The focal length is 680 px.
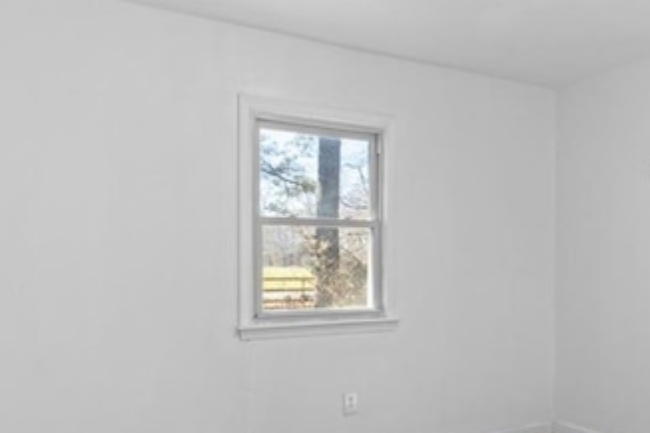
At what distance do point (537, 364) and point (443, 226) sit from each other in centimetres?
118

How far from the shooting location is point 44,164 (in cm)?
320

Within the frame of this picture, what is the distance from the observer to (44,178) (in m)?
3.19

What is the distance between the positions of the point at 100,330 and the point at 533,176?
280cm

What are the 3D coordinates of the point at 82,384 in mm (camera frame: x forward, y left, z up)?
(3183, 1079, -766)

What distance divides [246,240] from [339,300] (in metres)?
0.69

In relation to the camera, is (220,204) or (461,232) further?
(461,232)

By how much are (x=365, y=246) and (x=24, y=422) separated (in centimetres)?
192

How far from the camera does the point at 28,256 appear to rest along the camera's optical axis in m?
3.14

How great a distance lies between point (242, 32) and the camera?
3633mm

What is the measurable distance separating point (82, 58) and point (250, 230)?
3.55 ft

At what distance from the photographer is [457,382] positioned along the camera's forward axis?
4085mm

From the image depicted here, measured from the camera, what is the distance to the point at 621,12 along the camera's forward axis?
3.21m

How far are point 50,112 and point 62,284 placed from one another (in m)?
0.76

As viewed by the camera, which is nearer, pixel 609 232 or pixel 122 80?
pixel 122 80

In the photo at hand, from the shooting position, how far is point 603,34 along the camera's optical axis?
350 centimetres

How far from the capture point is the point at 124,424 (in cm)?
325

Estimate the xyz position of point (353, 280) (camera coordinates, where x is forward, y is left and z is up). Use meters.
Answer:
(3.94, -0.18, -0.38)

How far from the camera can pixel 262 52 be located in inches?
145

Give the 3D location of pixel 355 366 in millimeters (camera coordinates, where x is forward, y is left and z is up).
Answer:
(3791, -180, -850)
